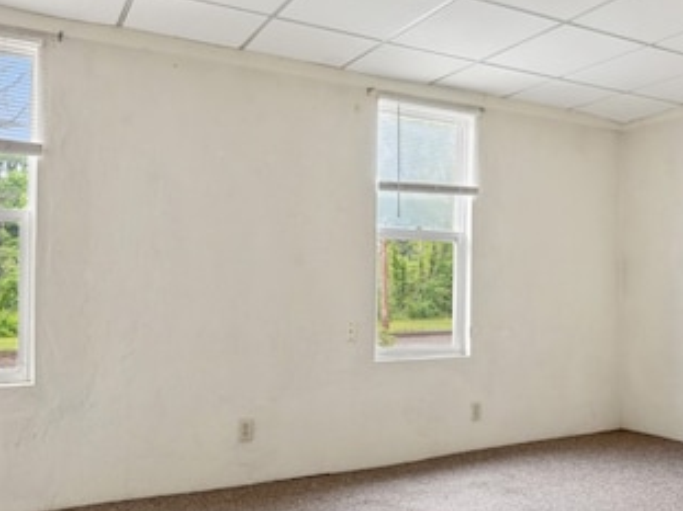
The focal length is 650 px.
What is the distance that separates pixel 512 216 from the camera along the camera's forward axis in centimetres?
460

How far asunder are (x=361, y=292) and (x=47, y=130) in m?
1.95

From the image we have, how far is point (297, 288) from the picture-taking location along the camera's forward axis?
3.81m

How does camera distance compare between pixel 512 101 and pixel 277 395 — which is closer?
pixel 277 395

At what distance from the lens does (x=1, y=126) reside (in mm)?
3163

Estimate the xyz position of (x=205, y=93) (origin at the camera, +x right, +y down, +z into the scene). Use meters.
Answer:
(-0.75, -0.89, 3.61)

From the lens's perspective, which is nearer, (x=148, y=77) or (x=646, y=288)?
(x=148, y=77)

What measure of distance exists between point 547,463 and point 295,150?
8.33 feet

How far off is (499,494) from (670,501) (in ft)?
2.92

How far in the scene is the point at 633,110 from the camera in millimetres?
4693

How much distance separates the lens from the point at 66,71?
328 centimetres

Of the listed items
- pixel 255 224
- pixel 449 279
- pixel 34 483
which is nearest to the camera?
pixel 34 483

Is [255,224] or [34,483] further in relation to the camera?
[255,224]

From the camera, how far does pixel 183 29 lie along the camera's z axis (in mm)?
3369

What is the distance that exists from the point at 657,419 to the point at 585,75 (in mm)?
2601

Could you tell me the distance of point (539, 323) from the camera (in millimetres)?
4682

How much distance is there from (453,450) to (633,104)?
271cm

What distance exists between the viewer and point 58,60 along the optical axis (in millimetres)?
3268

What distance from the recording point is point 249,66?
372cm

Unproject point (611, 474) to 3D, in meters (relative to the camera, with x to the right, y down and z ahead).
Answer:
(1.64, 1.33, 3.85)

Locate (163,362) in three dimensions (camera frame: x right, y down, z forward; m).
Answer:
(-0.95, 0.58, 3.44)

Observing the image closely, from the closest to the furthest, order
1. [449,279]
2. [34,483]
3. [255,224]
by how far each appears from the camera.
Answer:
[34,483] → [255,224] → [449,279]

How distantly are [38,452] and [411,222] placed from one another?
254 cm
